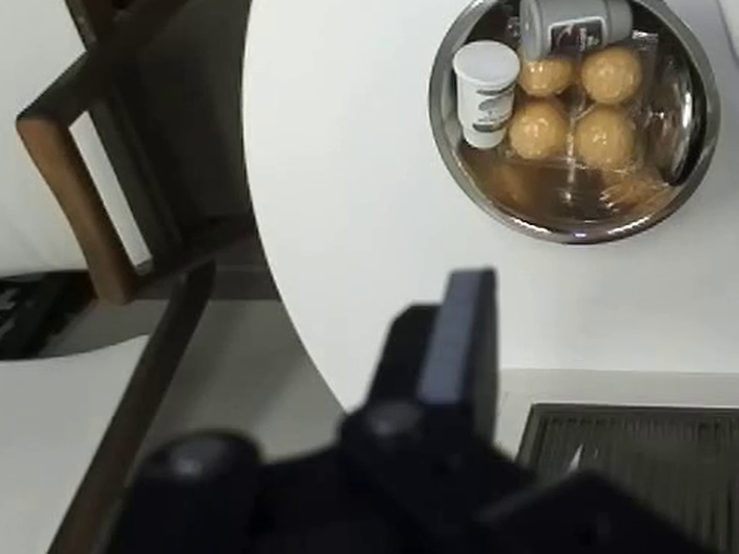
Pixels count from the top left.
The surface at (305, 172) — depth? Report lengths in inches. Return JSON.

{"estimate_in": 35.6}

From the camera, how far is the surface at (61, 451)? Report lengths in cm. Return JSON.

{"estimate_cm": 144.9}

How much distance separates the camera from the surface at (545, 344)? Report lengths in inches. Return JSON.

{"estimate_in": 35.7}

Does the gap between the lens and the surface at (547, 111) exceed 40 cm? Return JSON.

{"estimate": true}

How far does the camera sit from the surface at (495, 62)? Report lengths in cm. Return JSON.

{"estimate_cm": 73.5}

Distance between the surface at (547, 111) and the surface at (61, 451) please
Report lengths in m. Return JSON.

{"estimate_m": 0.904}

